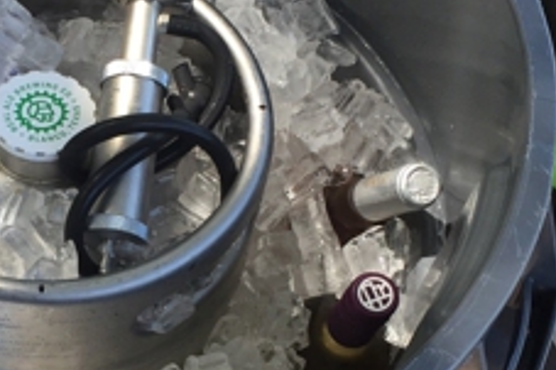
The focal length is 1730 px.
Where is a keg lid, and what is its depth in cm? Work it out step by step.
Position in the image: (37, 123)
Edge pixels: (15, 175), (60, 74)
Span in pixels = sqrt((60 - 15)**2 + (175 - 74)**2) = 111 px
Actual span ~ 5.8 cm
Distance from the camera = focal length * actual span / span in pixels = 1730 * 5.8 / 111 = 90.4 cm
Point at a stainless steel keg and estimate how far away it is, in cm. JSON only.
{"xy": [69, 307], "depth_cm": 85.1}
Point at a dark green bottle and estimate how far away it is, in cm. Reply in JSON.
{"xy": [353, 334], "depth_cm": 89.9}
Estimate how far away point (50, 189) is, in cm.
93.5
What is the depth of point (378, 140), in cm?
102.1
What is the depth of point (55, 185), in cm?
93.0
